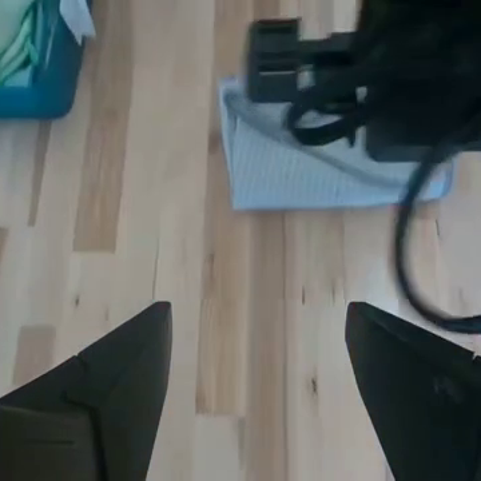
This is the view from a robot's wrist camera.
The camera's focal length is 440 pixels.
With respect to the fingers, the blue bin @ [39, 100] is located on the left.
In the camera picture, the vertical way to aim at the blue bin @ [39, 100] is up.
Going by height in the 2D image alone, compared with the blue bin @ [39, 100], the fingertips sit lower.
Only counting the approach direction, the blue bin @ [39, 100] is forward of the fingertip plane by 37.0 cm.
